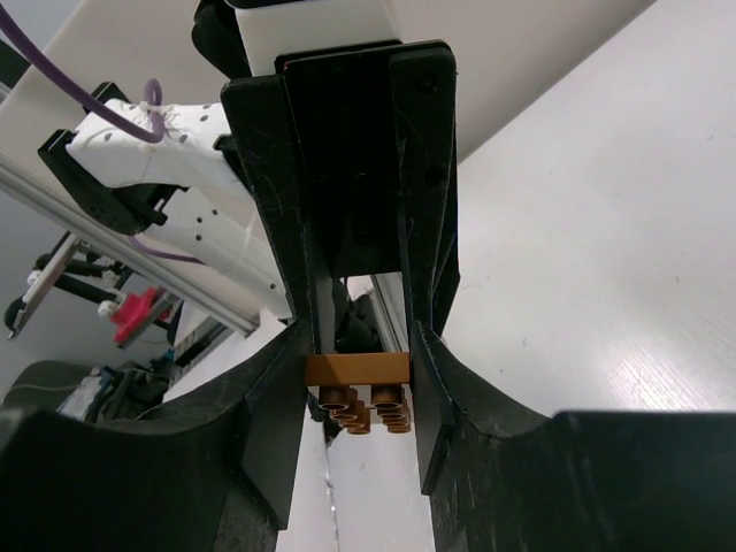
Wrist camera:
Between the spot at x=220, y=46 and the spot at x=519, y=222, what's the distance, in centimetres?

Roughly 47.1 centimetres.

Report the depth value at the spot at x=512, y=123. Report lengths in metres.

Roughly 0.765 metres.

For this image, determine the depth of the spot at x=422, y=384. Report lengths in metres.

Roughly 0.109 metres.

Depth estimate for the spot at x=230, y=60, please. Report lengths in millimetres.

Roughly 245 millimetres.

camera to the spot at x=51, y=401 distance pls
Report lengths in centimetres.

Roughly 246.6 centimetres.

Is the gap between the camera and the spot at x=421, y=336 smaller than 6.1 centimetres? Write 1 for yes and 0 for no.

0

